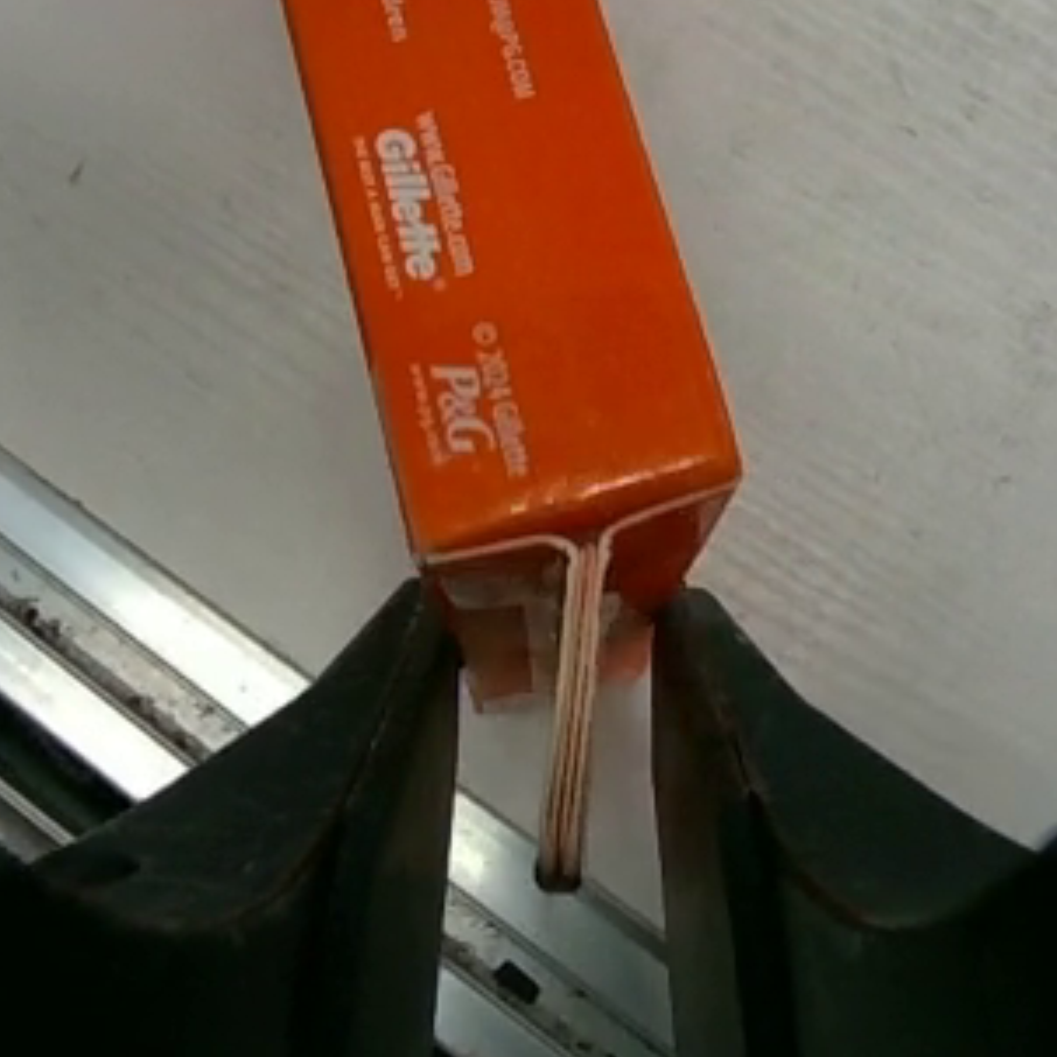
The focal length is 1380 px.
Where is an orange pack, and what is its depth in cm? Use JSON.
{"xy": [561, 453], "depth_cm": 11.4}
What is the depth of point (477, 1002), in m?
0.184
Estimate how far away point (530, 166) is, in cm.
12.2
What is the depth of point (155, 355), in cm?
21.0
